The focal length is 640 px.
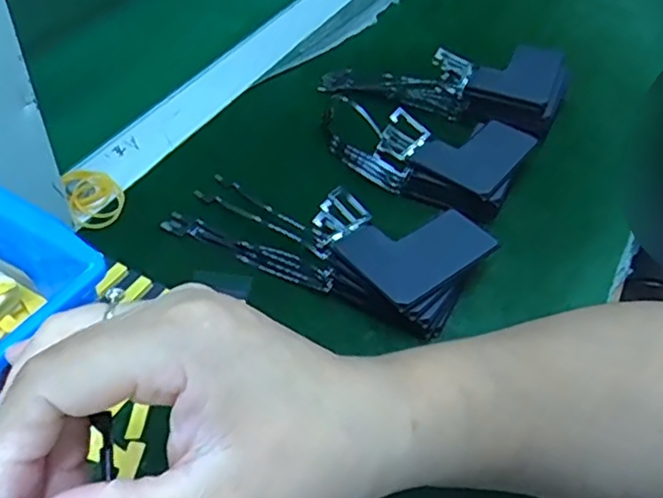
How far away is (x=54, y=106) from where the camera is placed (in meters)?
2.185

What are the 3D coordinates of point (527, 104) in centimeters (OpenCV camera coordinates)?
(13.9, -10.3, 45.3)

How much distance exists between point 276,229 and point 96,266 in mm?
117

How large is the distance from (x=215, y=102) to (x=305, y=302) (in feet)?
0.637

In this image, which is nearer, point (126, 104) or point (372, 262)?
point (372, 262)

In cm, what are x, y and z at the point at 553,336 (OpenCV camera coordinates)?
(8.7, 3.4, 25.1)

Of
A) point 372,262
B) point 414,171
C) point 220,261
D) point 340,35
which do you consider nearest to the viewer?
point 372,262

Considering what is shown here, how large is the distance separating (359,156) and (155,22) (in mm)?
1739

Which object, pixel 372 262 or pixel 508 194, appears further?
pixel 508 194

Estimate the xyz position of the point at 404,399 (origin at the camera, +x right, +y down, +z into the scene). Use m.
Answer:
(0.022, 0.046, 0.195)

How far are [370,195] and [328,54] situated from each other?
171mm

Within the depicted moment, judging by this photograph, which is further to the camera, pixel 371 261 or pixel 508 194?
pixel 508 194

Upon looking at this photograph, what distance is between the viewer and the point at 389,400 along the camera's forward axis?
19.0 cm

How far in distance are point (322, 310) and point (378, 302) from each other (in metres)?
0.039

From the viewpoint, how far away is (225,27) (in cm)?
192.3

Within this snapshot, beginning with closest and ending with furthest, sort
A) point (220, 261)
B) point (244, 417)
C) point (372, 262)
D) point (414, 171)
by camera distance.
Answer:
point (244, 417)
point (372, 262)
point (220, 261)
point (414, 171)

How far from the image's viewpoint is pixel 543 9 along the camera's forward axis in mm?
751

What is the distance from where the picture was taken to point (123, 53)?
2.026m

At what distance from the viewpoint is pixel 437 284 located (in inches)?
13.03

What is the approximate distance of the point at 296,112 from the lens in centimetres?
48.1

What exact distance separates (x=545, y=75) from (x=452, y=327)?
0.718 feet

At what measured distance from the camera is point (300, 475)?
0.540ft

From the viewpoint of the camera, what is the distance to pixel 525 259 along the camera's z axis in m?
0.396
